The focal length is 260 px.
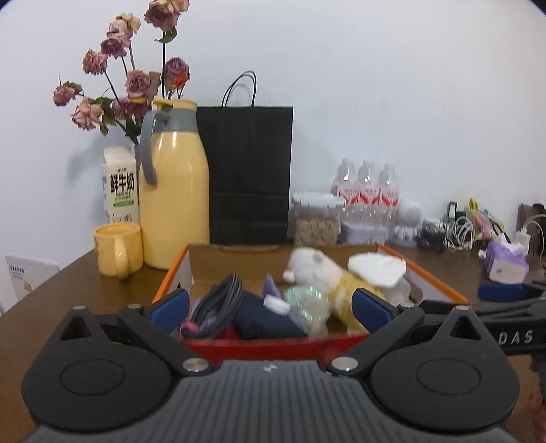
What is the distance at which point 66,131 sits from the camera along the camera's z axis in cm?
59.4

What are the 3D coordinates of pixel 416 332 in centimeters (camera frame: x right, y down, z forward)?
(5.4, 3.9, 7.8)

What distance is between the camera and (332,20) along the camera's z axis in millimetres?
552

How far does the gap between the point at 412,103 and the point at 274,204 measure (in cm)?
54.0

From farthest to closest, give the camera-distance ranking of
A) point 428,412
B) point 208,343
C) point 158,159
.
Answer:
1. point 158,159
2. point 208,343
3. point 428,412

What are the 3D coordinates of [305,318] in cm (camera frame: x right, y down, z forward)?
(3.7, 9.9, 26.5)

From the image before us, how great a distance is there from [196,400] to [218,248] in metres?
0.346

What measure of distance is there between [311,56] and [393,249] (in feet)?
1.898

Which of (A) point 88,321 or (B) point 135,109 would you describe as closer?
(A) point 88,321

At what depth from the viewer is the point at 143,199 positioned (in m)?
0.420

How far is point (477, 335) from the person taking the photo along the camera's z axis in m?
0.062

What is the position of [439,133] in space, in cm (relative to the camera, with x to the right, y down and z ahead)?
(54.1, -30.4, 65.0)

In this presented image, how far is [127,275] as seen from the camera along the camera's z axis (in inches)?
14.38

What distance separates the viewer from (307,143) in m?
0.651

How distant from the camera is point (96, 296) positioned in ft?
1.049

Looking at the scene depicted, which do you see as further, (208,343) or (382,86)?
(382,86)

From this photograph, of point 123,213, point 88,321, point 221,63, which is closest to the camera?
point 88,321

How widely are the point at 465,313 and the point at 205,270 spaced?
36.6cm

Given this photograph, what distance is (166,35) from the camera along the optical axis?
34.6cm

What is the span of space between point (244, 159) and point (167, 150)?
0.191 meters

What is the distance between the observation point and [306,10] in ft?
1.777

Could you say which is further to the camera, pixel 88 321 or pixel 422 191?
pixel 422 191

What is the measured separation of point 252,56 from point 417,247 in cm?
71.1
